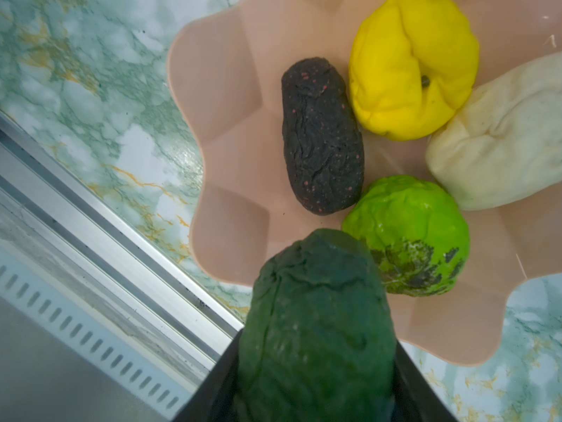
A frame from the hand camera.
Q1. How long would a straight line from the surface at (48, 253) to the surface at (138, 140) be (cm)? Roughly is fine. Answer in JSON.
A1. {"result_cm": 12}

Q2. how far away is the surface at (120, 345) from the surface at (93, 100)
Report lengths in cm. Roughly is fine. Answer in JSON.
A2. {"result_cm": 20}

Q3. depth from camera for the surface at (175, 197)
Report lengths in cm. Roughly is fine. Answer in JSON.
A3. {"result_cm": 21}

Q4. Find the depth of the surface at (527, 275). Report lengths in cm. Roughly is fine. Answer in JSON.
A4. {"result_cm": 14}

